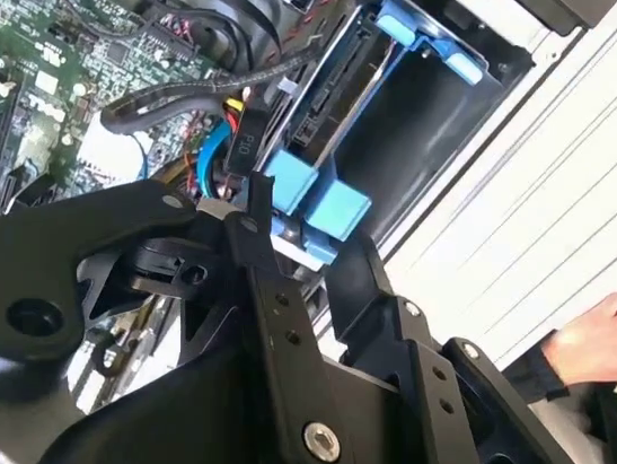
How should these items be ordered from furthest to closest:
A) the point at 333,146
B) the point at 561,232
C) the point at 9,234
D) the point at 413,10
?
the point at 561,232, the point at 333,146, the point at 413,10, the point at 9,234

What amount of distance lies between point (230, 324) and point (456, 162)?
0.447 ft

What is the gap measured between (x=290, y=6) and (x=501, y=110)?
117mm

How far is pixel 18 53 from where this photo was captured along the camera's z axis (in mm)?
304

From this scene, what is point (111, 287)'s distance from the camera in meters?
0.097

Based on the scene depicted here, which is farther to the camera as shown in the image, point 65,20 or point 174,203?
point 65,20

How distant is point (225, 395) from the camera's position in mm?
73

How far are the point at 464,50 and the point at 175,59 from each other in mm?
204

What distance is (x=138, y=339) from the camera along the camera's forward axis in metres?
0.356

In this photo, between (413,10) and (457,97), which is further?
(457,97)

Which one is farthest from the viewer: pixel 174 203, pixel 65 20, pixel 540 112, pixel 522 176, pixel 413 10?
pixel 522 176

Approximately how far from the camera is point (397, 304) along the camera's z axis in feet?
0.391

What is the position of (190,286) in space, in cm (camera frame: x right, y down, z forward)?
(-2.8, 1.3, 10.4)

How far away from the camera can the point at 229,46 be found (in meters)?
0.307

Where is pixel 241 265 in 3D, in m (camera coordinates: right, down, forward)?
(-0.015, 0.007, 0.098)

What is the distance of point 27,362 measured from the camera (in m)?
0.059

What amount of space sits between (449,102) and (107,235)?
195mm

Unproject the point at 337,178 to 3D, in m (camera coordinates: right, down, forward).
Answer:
(0.013, -0.024, 0.209)

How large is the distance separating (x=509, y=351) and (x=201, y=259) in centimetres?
45.0

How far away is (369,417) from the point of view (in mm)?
84

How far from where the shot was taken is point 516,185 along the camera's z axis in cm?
37.3

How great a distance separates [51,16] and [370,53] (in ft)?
0.773

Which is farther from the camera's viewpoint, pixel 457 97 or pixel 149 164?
pixel 149 164
